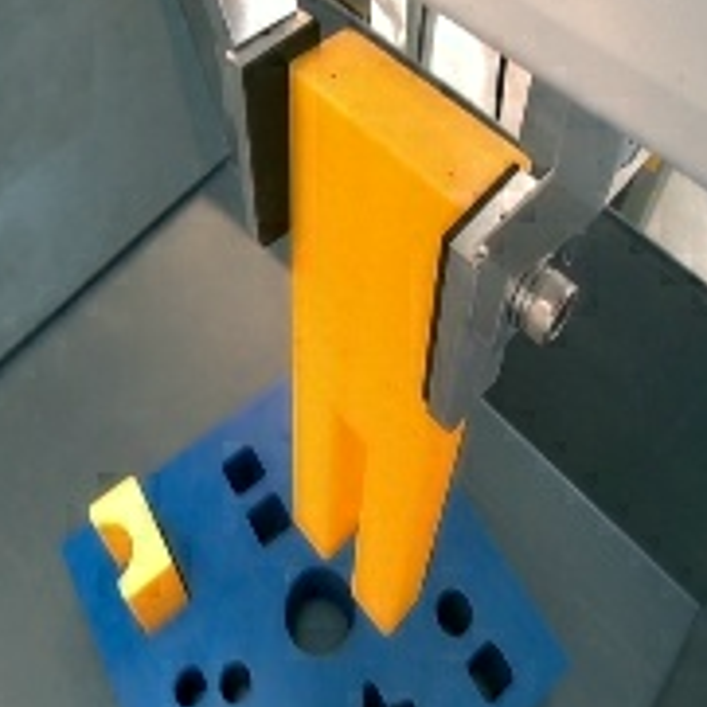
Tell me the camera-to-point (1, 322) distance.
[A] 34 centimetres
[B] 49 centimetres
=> B
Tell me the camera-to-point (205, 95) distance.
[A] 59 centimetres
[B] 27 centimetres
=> A
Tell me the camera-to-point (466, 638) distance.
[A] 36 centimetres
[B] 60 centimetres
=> A
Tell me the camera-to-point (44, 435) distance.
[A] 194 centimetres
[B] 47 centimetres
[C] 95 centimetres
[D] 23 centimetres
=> B
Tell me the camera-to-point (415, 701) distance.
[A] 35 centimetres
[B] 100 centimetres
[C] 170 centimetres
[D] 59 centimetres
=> A
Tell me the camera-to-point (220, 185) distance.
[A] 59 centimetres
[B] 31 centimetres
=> A
